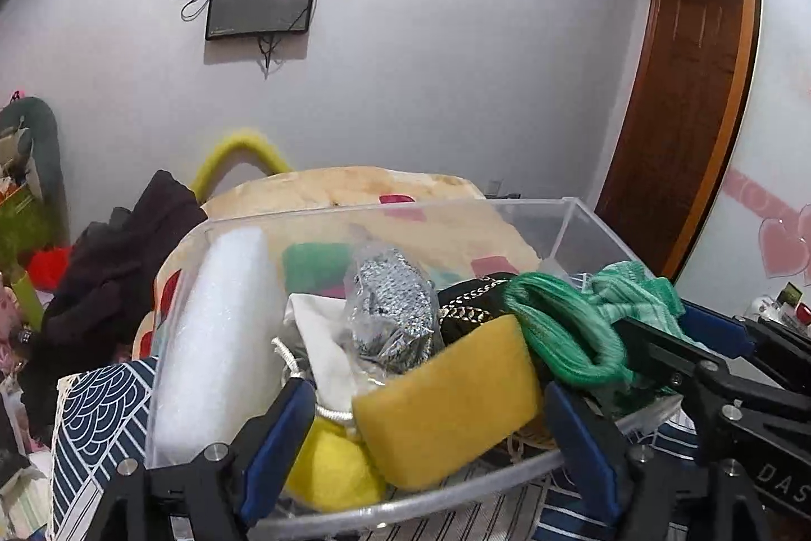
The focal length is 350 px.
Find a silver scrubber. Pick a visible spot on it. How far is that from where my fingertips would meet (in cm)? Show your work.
Where the fingertips would meet: pixel (430, 381), depth ≈ 13.1 cm
Silver scrubber: pixel (391, 299), depth ≈ 14.9 cm
Ahead = object depth − fingertip depth = 14.9 − 13.1 = 1.8 cm
Right of the fingertips ≈ -1.7 cm
Down from the fingertips ≈ -3.1 cm
Distance = √(ahead² + right² + down²) = √(1.8² + (-1.7)² + (-3.1)²) = 4.0 cm
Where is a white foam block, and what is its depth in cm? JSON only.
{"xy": [217, 333], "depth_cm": 10.6}
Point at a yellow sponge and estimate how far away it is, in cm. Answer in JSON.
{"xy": [452, 400], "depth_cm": 10.9}
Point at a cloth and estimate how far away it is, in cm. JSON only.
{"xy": [570, 322], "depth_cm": 12.1}
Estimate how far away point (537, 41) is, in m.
1.341
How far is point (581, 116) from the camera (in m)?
1.732
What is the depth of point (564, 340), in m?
0.117
